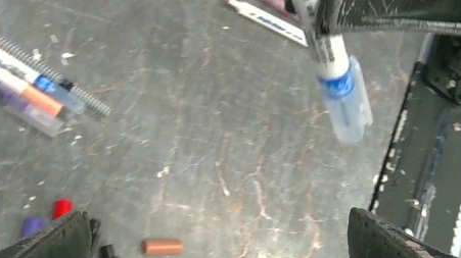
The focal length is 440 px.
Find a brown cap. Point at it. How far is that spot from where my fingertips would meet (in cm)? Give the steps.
Where the fingertips would meet: at (216, 219), depth ≈ 14.9 cm
Brown cap: at (156, 245), depth ≈ 36.1 cm
Forward = object depth − fingertip depth = 36.1 − 14.9 = 21.2 cm
Right of the fingertips ≈ -5.2 cm
Down from the fingertips ≈ 4.7 cm
Total distance = √(forward² + right² + down²) = √(21.2² + (-5.2)² + 4.7²) = 22.3 cm
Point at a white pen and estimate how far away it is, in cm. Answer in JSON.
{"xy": [246, 9], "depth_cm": 45.6}
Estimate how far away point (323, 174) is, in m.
0.454
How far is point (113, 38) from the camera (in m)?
0.394
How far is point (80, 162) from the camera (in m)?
0.360
